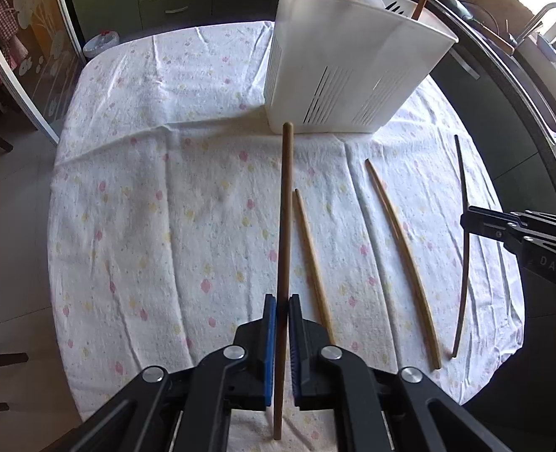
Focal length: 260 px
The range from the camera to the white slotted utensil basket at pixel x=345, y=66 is 17 cm.
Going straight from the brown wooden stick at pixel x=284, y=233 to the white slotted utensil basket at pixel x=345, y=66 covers 15 cm.
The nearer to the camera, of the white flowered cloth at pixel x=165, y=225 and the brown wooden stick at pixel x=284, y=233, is the brown wooden stick.
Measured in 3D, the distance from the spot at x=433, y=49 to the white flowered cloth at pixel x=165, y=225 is 28 cm.
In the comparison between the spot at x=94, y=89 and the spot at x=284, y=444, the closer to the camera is the spot at x=284, y=444.
